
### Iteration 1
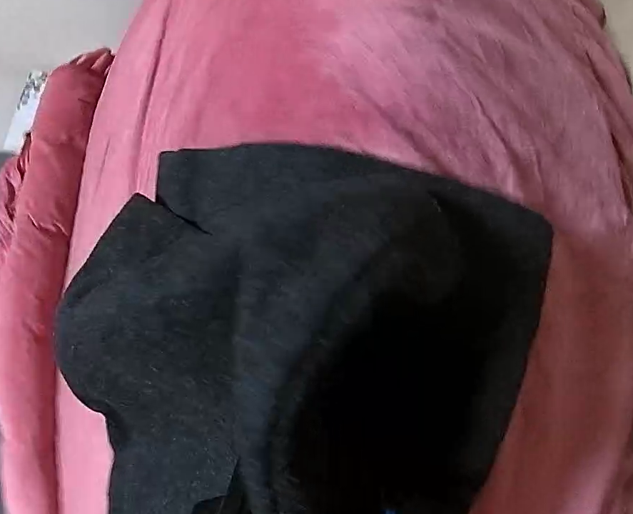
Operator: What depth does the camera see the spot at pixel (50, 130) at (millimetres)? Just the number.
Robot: 946
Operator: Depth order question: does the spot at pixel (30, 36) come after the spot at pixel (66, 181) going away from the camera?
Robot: yep

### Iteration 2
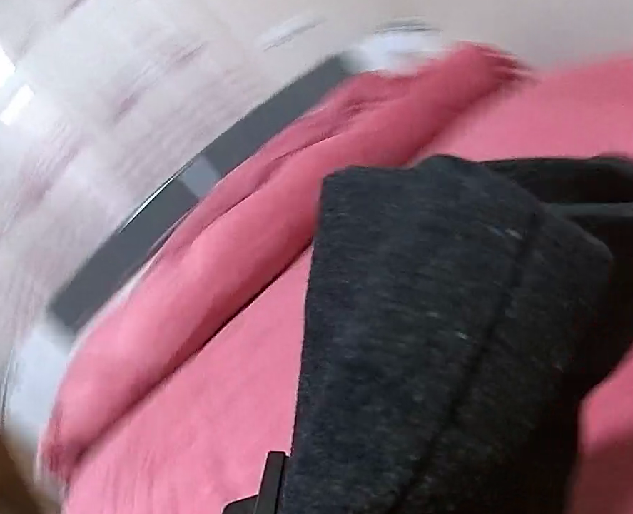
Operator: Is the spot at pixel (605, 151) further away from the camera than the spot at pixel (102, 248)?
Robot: nope
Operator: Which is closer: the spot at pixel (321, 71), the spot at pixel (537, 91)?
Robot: spot at pixel (537, 91)
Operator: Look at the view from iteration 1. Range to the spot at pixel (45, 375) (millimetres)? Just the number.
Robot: 843
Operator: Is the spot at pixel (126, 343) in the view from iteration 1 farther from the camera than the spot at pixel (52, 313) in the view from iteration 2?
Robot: nope

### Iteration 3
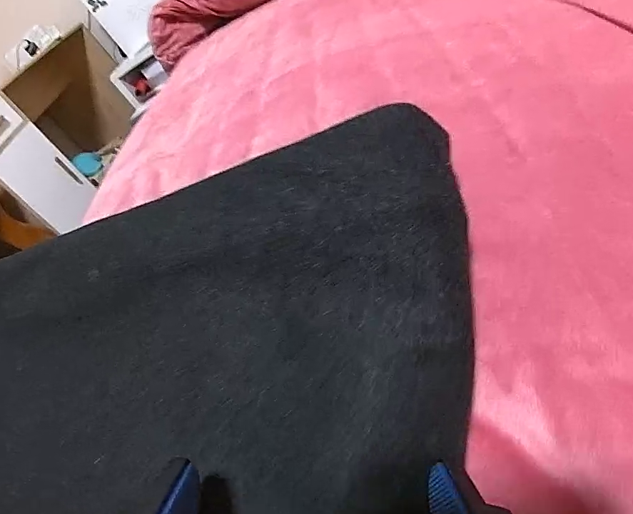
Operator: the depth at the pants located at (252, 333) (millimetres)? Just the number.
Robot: 149
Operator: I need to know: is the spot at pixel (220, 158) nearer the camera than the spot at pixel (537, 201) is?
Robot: nope
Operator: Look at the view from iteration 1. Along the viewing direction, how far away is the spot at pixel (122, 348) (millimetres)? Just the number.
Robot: 148
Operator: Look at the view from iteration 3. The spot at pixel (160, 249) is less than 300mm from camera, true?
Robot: yep
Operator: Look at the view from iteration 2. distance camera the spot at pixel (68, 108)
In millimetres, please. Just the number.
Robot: 1690
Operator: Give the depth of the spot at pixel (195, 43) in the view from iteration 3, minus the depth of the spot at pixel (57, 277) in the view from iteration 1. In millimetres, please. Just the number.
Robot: -135
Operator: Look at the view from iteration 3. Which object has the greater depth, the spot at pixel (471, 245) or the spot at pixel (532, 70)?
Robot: spot at pixel (532, 70)
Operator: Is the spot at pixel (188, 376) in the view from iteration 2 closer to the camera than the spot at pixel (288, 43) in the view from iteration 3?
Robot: nope
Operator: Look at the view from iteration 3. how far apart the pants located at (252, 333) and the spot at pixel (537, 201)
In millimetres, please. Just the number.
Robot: 117
